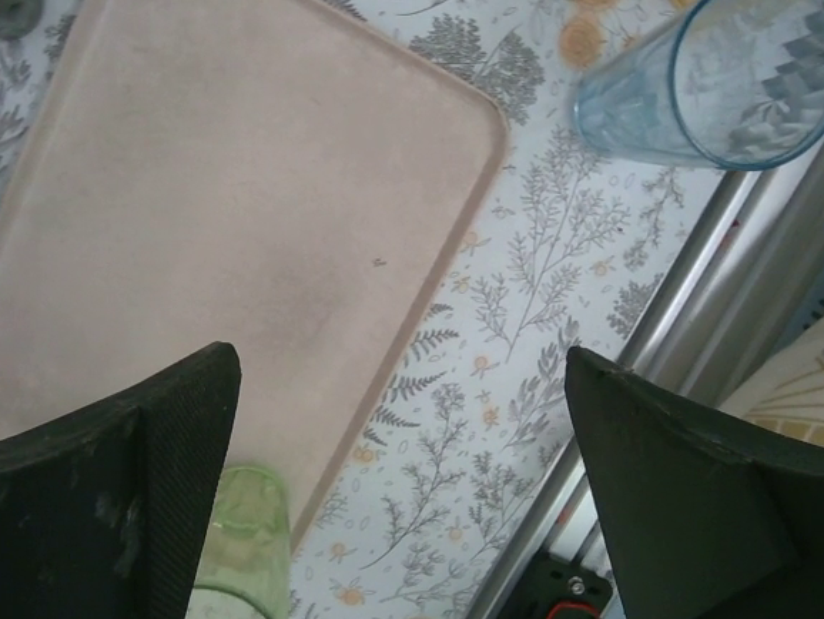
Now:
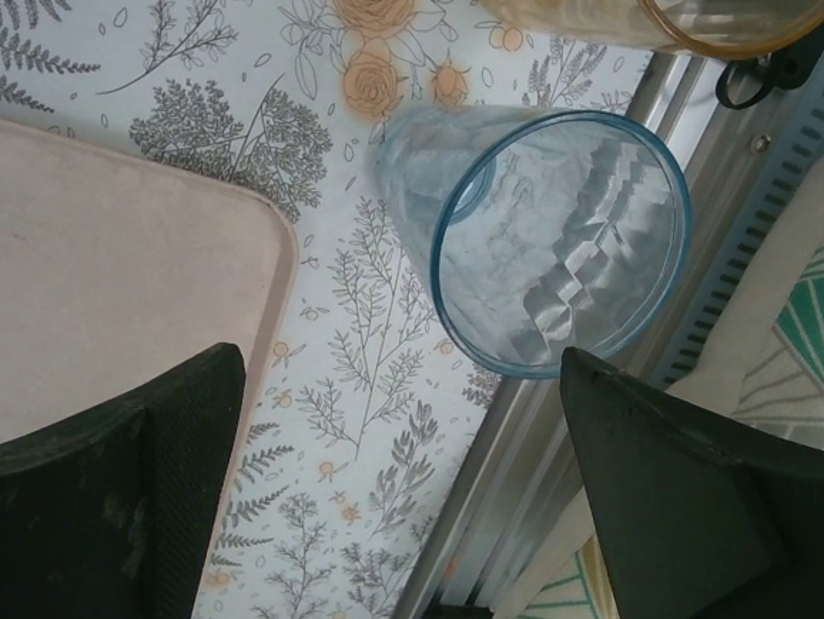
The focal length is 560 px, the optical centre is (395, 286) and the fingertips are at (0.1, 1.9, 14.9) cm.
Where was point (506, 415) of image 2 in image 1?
[647, 344]
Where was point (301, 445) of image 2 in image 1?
[465, 333]
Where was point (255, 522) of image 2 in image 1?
[410, 402]
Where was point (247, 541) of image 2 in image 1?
[398, 420]
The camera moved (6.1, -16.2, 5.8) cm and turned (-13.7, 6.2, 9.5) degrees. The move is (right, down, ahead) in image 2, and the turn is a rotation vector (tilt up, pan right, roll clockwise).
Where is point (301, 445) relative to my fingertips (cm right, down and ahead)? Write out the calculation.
In image 1: (465, 333)
Lens distortion: small
Corrected for the turn = (465, 333) rotated by (13.7, -6.2, -9.5) degrees = (400, 192)
Parallax in y = 192 - 445 = -253 px
Pixels from centre = 192 - 286 = -94 px
Depth = (focal length × move down - pixels from centre × move ahead) / parallax = (560 × (-16.2) - (-94) × 5.8) / (-253) = (-9072 - (-545.2)) / (-253) = -8526.8 / (-253) = 33.7 cm
Right of the camera = (x - centre x) × depth / focal length = (301 - 395) × 33.7 / 560 = -5.7 cm
Down from the camera = (y - centre y) × depth / focal length = (445 - 286) × 33.7 / 560 = 9.6 cm
Offset = (right, down, depth) - fingertips = (-5.7, 9.6, 33.7) - (0.1, 1.9, 14.9) = (-5.8, 7.7, 18.8) cm
Would closing now pinch that exact spot? no
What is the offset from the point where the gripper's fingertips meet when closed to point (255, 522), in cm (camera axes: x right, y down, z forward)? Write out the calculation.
In image 1: (410, 402)
Lens distortion: small
Corrected for the turn = (410, 402) rotated by (13.7, -6.2, -9.5) degrees = (357, 268)
Parallax in y = 268 - 522 = -254 px
Pixels from centre = 268 - 286 = -18 px
Depth = (focal length × move down - pixels from centre × move ahead) / parallax = (560 × (-16.2) - (-18) × 5.8) / (-254) = (-9072 - (-104.4)) / (-254) = -8967.6 / (-254) = 35.3 cm
Right of the camera = (x - centre x) × depth / focal length = (255 - 395) × 35.3 / 560 = -8.8 cm
Down from the camera = (y - centre y) × depth / focal length = (522 - 286) × 35.3 / 560 = 14.9 cm
Offset = (right, down, depth) - fingertips = (-8.8, 14.9, 35.3) - (0.1, 1.9, 14.9) = (-8.9, 13.0, 20.4) cm
Would closing now pinch that exact spot? no
